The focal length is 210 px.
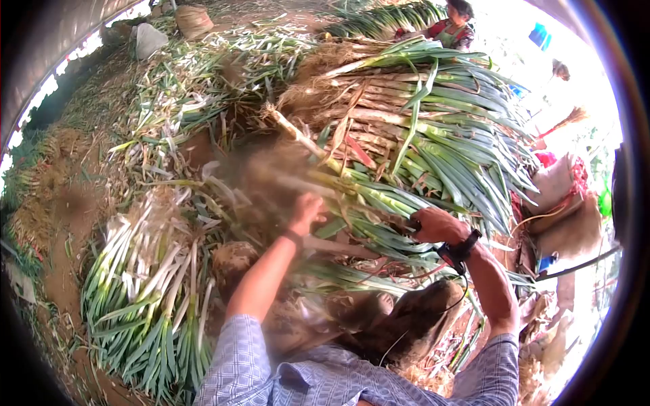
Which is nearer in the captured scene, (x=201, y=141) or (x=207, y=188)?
(x=207, y=188)

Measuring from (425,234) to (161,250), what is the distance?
3.179 ft

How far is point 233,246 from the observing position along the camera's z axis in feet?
1.363

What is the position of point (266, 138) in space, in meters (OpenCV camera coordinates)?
(-0.248, -0.307, 1.093)

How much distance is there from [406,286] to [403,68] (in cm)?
87.7

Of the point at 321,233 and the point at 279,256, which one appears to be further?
the point at 321,233

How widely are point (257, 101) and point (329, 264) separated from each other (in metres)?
1.019

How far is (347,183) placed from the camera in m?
0.597

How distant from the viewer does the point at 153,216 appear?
725 mm

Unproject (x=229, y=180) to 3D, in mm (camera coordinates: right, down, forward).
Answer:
(-397, -73, 951)

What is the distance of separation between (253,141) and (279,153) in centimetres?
44.4

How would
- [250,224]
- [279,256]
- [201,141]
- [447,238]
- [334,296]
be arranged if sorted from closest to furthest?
[447,238]
[279,256]
[334,296]
[250,224]
[201,141]

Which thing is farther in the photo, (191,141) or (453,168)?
(191,141)

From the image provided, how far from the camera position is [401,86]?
1.832ft

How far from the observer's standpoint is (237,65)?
1.154 m

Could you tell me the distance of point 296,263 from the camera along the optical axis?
0.777m

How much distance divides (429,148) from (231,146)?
3.043ft

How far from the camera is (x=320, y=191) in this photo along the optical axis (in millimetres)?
595

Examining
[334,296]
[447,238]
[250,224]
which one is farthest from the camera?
[250,224]

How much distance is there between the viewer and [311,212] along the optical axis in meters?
0.492

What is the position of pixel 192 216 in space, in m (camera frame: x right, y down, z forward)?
(-0.569, 0.103, 0.877)

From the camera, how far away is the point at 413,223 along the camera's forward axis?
1.365 feet

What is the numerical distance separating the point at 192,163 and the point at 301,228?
0.845 meters
